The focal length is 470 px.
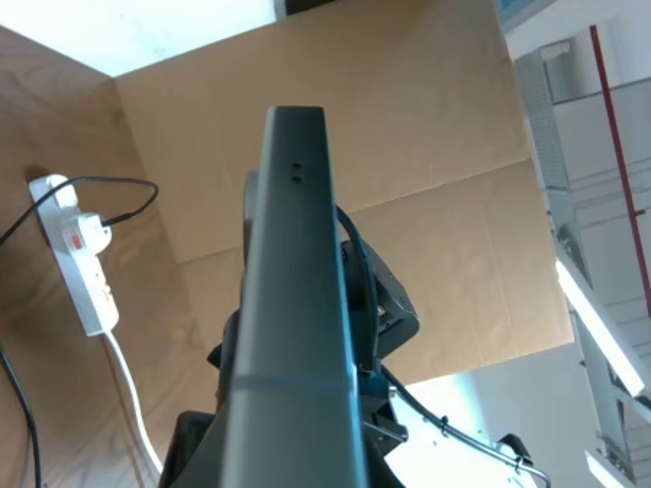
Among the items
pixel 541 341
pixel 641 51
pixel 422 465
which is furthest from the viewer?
pixel 641 51

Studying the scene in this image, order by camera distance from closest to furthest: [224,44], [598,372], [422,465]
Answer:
[422,465]
[224,44]
[598,372]

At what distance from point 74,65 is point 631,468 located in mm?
4144

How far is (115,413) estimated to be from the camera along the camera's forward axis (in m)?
0.591

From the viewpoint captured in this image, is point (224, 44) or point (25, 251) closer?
point (25, 251)

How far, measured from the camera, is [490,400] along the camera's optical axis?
11.970 feet

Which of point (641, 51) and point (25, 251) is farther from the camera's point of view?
point (641, 51)

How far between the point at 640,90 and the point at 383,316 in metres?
3.291

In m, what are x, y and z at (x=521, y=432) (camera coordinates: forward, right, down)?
(3.690, 1.491, 1.443)

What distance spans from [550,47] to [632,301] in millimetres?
1692

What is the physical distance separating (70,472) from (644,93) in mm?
3400

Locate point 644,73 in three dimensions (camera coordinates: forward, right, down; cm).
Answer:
(283.8, 186.3, -100.3)

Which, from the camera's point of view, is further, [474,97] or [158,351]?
[474,97]

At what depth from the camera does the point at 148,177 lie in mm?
968

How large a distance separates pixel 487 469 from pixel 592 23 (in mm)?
3315

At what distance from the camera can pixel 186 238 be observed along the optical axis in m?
0.992

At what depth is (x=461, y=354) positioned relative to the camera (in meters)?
1.035

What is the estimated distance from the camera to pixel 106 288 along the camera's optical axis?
604 mm

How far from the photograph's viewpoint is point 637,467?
3415mm

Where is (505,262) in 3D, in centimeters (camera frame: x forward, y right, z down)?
(100.3, 37.2, 3.9)

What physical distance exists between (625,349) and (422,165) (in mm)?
2557

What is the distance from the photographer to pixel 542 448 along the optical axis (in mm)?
3711

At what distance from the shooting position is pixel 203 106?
0.943 meters
